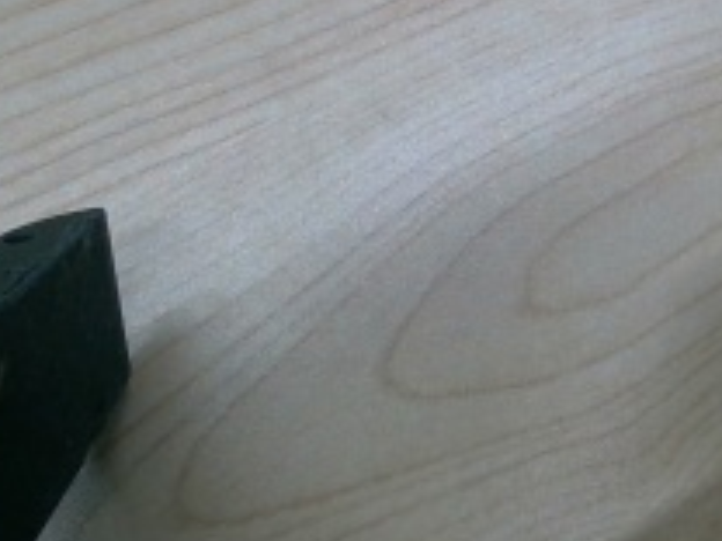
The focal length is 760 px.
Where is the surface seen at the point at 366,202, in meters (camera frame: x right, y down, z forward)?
(0.001, -0.010, 0.111)

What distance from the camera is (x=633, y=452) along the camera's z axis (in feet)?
0.313

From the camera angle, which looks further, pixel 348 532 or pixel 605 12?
pixel 605 12

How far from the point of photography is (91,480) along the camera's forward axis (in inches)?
3.87

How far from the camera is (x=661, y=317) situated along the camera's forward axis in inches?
4.02

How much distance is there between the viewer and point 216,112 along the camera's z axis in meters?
0.117

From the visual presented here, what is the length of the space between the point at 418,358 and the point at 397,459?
14 mm

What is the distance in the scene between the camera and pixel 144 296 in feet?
0.353

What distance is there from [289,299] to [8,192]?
46 millimetres

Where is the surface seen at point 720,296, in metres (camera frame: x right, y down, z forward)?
(0.051, 0.004, 0.103)

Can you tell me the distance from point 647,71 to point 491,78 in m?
0.025

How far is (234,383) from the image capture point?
102 mm

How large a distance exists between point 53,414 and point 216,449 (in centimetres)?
2.7

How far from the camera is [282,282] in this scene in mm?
107

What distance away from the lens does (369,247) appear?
108 millimetres

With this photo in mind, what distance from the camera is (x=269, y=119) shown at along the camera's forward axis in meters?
0.116

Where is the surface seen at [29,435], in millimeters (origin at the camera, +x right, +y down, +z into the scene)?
(-31, 16, 73)

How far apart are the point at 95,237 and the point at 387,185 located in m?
0.043

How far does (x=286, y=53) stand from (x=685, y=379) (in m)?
0.077

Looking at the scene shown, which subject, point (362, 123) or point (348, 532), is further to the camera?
point (362, 123)

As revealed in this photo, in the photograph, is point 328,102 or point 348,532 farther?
point 328,102
